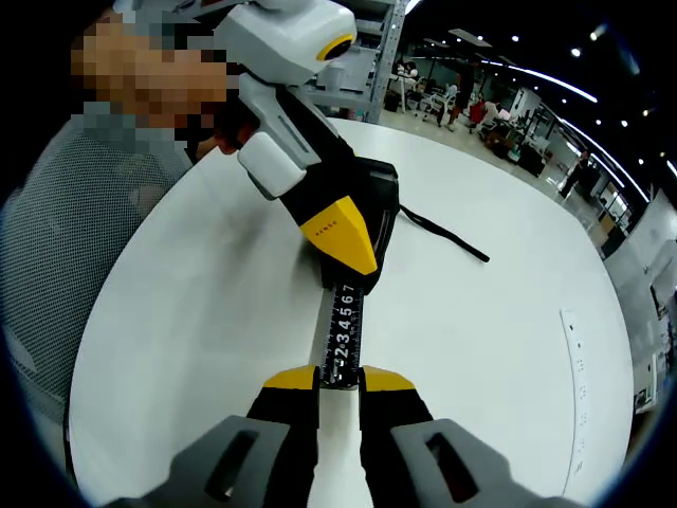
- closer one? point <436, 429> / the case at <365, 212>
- point <436, 429>
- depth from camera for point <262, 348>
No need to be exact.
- 6 inches
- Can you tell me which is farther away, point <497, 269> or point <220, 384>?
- point <497, 269>
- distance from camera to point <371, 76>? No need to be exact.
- 35 inches
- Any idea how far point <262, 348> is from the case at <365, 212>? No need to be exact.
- 5 inches
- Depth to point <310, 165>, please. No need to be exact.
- 4 inches
